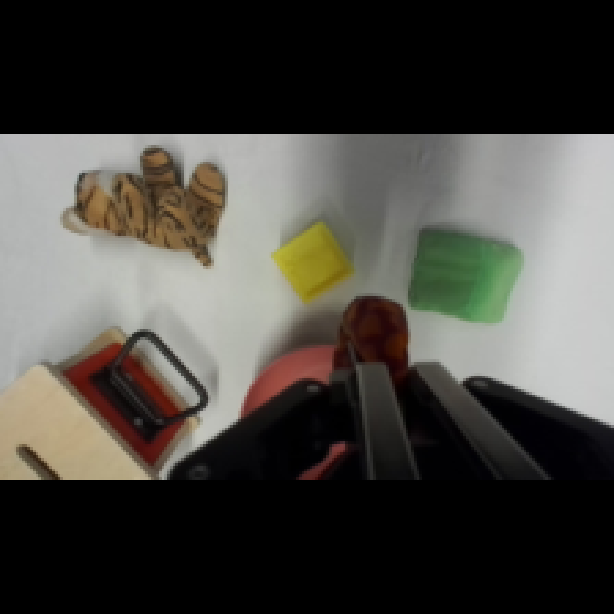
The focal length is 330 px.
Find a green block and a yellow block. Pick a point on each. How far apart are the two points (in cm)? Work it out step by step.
Green block: at (467, 275), depth ≈ 30.0 cm
Yellow block: at (313, 259), depth ≈ 29.9 cm
Offset in the image plane ≈ 14.0 cm
Depth offset = 30.0 − 29.9 = 0.1 cm
Distance = √(offset in the image plane² + depth offset²) = √(14.0² + 0.1²) = 14.0 cm
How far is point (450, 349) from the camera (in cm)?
35.9
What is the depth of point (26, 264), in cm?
36.4
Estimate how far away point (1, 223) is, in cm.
35.5
